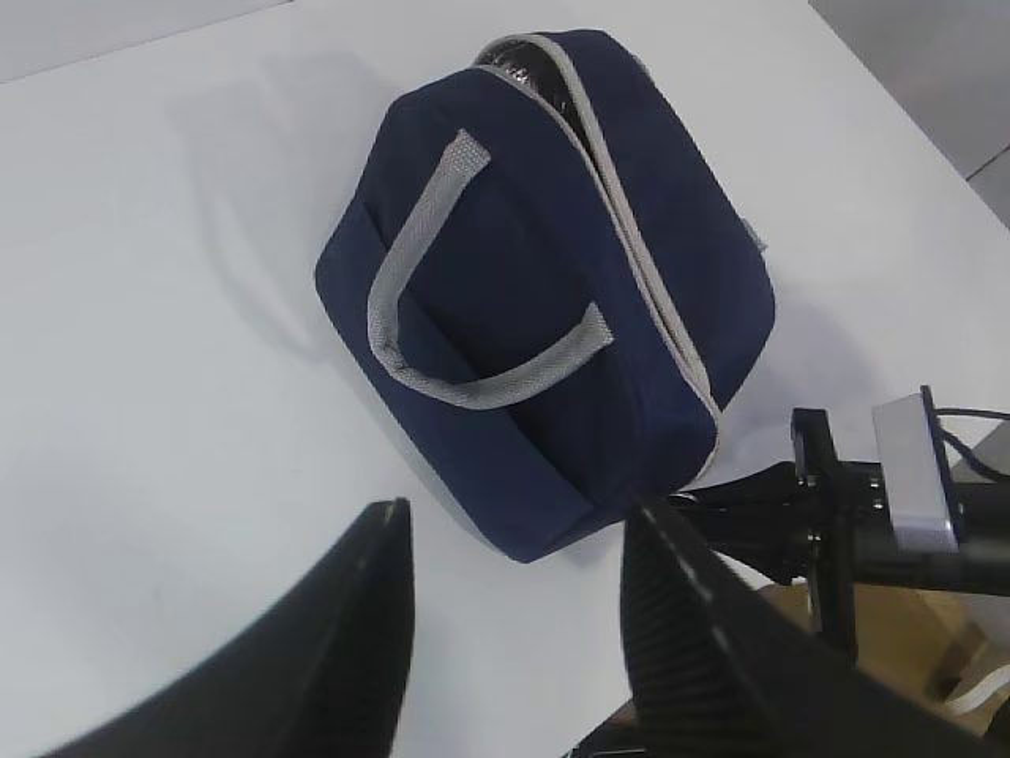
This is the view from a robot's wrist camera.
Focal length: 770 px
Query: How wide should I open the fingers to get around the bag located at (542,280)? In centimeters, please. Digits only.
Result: 23.3
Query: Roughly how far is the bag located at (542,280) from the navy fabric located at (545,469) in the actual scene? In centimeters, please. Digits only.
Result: 10.6
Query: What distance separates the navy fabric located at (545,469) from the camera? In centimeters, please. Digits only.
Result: 40.4
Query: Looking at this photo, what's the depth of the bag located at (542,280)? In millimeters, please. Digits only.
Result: 356
